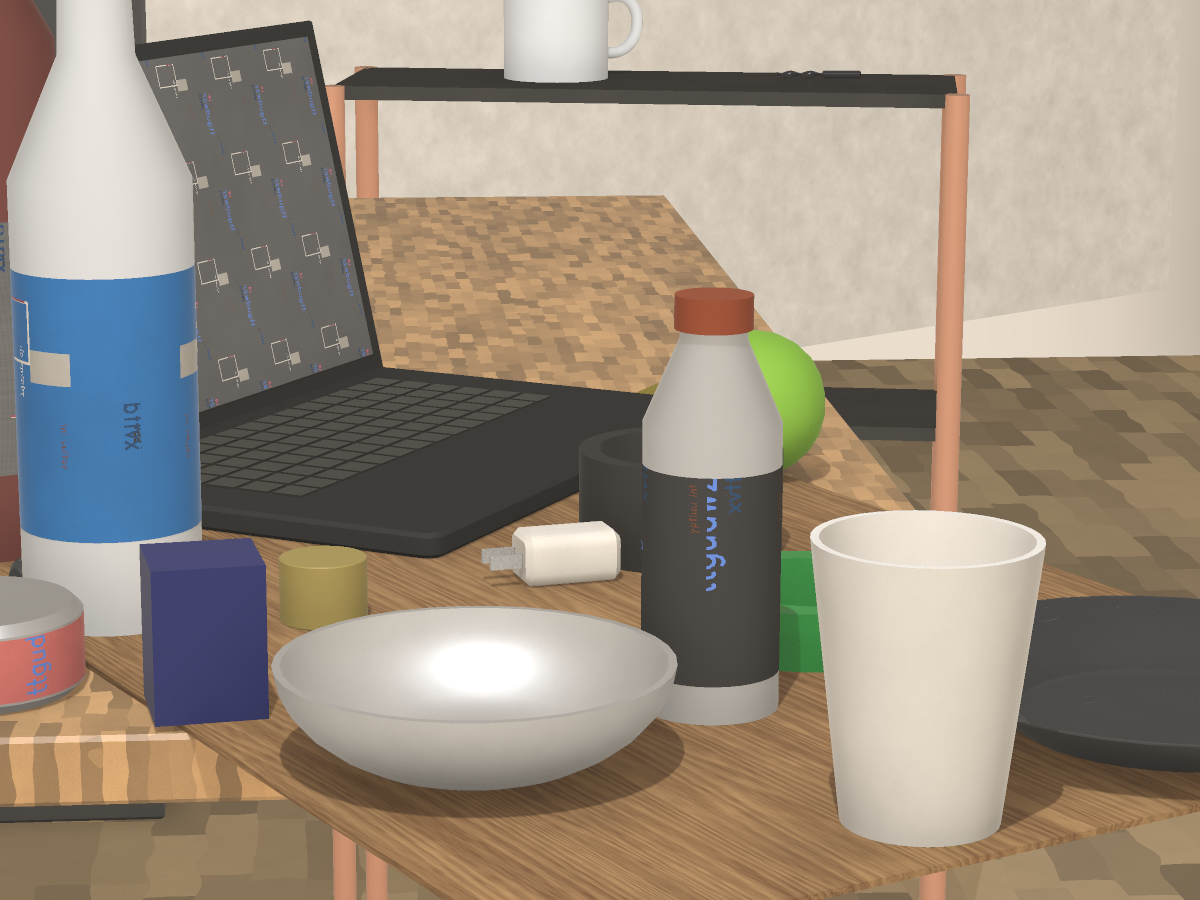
**The plug @ [559, 553] is it farther from camera than the cup @ [924, 667]? Write 1 for yes and 0 for no.**
1

**The bottle @ [714, 515] is it farther from camera than the surface at [4, 357]? Write 1 for yes and 0 for no.**
0

**The surface at [478, 651] is it farther from camera than the surface at [439, 396]? Write 1 for yes and 0 for no.**
0

**The cylinder @ [322, 586] is it farther from camera than the surface at [295, 409]? Write 1 for yes and 0 for no.**
0

